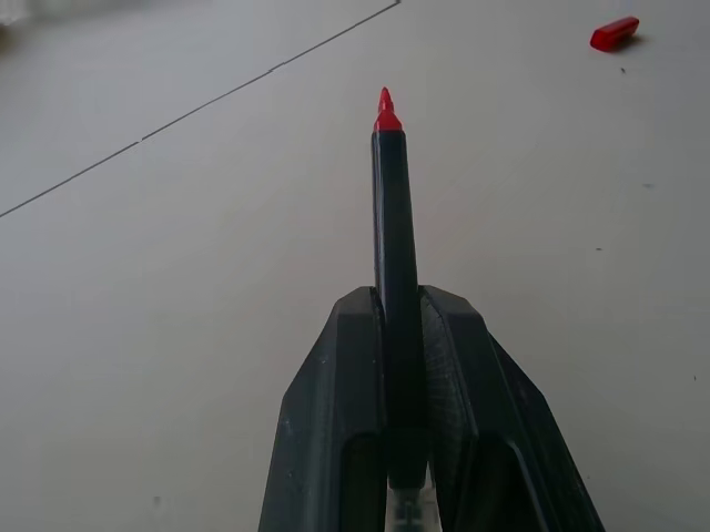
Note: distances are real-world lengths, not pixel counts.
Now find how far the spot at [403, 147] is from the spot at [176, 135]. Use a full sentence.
The spot at [176, 135] and the spot at [403, 147] are 14.7 cm apart.
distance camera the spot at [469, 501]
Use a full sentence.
In this image, the depth of the spot at [469, 501] is roughly 6.3 cm.
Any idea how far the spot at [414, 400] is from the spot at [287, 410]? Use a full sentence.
Taking depth into account, the spot at [414, 400] and the spot at [287, 410] are 2.4 cm apart.
